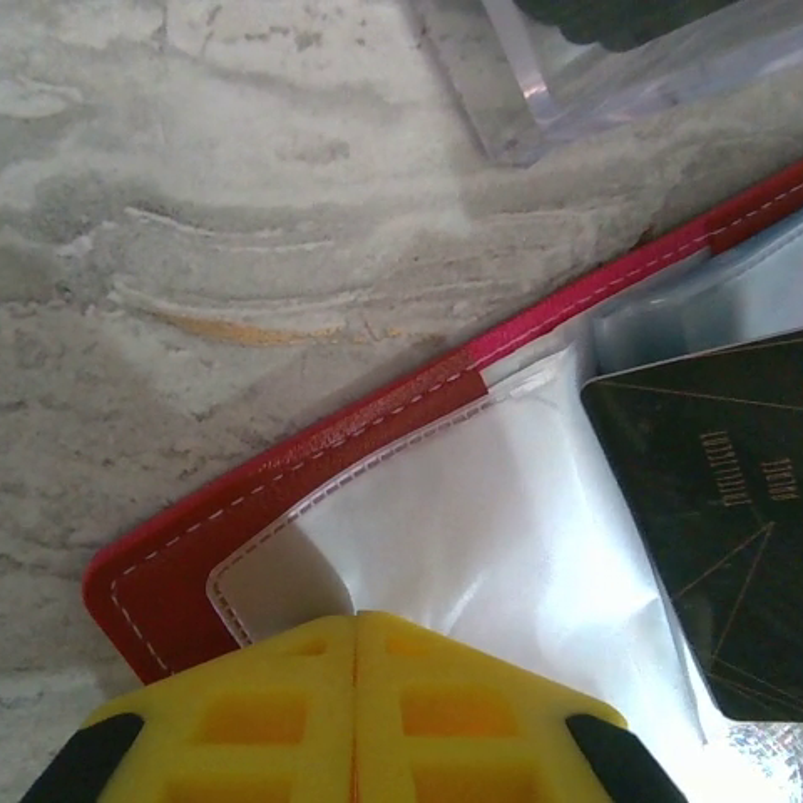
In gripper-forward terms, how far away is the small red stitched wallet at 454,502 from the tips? 0.010 m in the pointing direction.
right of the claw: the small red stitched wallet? yes
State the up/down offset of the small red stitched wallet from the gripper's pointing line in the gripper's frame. Shift 0.019 m up to line up.
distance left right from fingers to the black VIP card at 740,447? It's 0.053 m to the right.
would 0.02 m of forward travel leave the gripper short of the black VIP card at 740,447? no
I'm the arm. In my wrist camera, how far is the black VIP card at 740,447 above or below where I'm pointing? 0.028 m up relative to the gripper axis.
